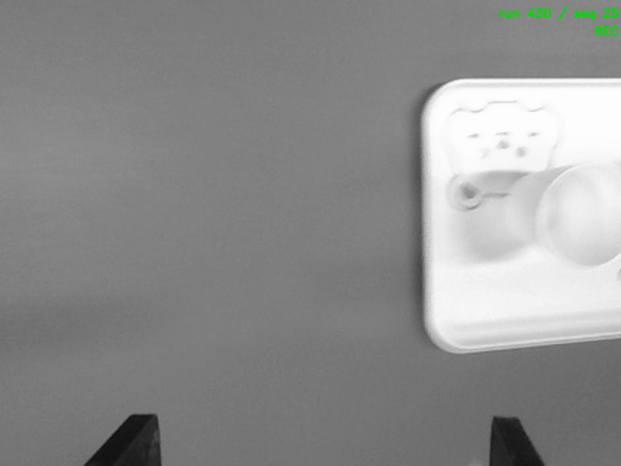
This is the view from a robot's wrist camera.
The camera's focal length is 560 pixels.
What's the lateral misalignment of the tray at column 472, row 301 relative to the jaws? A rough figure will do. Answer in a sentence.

The off-center distance of the tray at column 472, row 301 from the gripper centerline is 10 cm to the right.

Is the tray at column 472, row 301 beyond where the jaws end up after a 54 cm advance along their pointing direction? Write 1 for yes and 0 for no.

0

